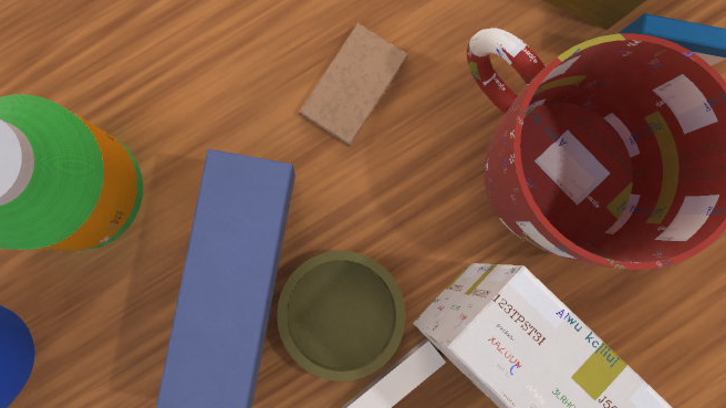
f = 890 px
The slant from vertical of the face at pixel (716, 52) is 1 deg.
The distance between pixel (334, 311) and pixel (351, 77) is 11.0 cm.
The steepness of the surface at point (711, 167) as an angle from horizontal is 87 deg.
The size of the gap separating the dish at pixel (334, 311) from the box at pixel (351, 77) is 5.0 cm.
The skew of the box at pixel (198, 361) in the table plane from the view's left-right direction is 80 deg.
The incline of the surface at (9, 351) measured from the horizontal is 87 deg.
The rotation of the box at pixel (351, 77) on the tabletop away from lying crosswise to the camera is 57 deg.
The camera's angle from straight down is 5 deg.
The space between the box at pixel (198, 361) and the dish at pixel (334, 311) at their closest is 0.3 cm.
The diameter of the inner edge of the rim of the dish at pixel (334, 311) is 4.9 cm.
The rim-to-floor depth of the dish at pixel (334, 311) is 1.1 cm.
